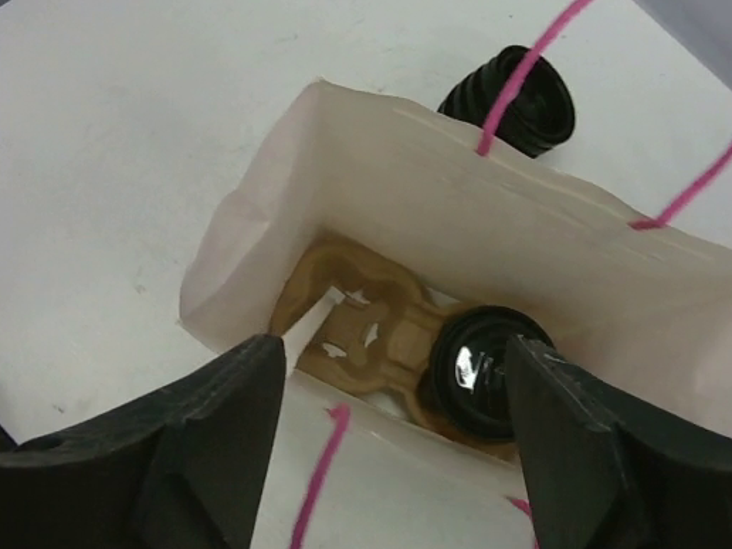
What depth would a depth sensor at the camera report for point (210,141)? Answer in a sentence. Point (210,141) sits 49 cm from the camera.
Is the paper bag at (569,250) farther from the camera than point (407,481)? Return a boolean. False
Measured from the camera, is the takeout coffee at (480,370) farther than the pulp carrier at (363,321)? Return a boolean. False
How much distance separates the camera from point (58,13)? Answer in a sentence. From the lens, point (58,13) is about 51 cm away.
More than 90 cm between the camera and point (46,142)? Return a boolean. False
From the camera, how far is point (88,363)? Answer in a sentence. Seen from the camera, point (88,363) lies at a depth of 45 cm.
What's the camera depth reading for point (710,470)? Answer in a sentence. From the lens, point (710,470) is about 5 cm away.
